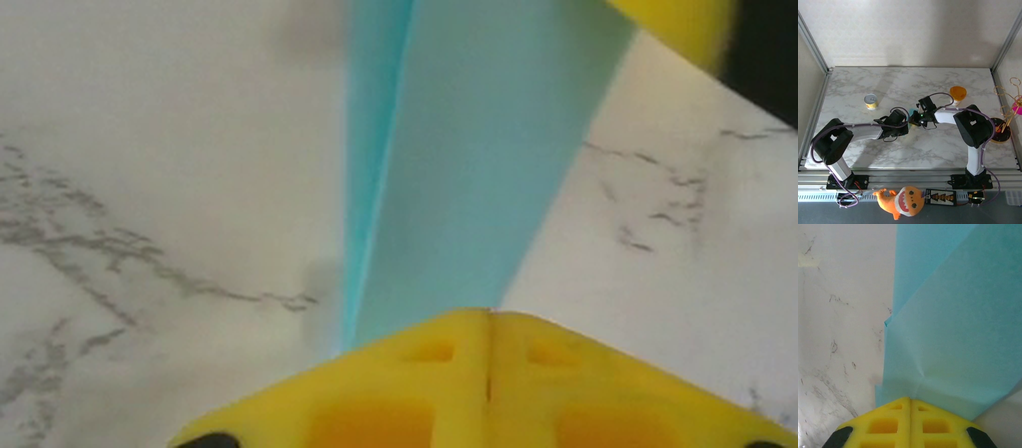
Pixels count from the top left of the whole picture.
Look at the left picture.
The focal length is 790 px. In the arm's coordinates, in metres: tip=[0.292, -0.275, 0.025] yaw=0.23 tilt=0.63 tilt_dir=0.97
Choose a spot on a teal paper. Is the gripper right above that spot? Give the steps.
Teal paper: at (485, 31)
Spot straight below the gripper: (443, 318)
Offset right in the image ≈ 0.005 m
Offset up in the image ≈ 0.039 m
Image right, in the arm's axes = (cos(yaw), sin(yaw)) = (cos(0.23), sin(0.23)) = (0.974, 0.228)
Image up, in the arm's axes = (-sin(yaw), cos(yaw)) = (-0.228, 0.974)
Move = offset right × image right + offset up × image up = 0.005 × (0.974, 0.228) + 0.039 × (-0.228, 0.974) = (-0.004, 0.039) m
Target = tip + move = (0.292, -0.275) + (-0.004, 0.039) = (0.288, -0.236) m
Distance to move = √((-0.004)² + 0.039²) = 0.039 m
Lined up (within 0.02 m)? 0.039 ≥ 0.02, so no
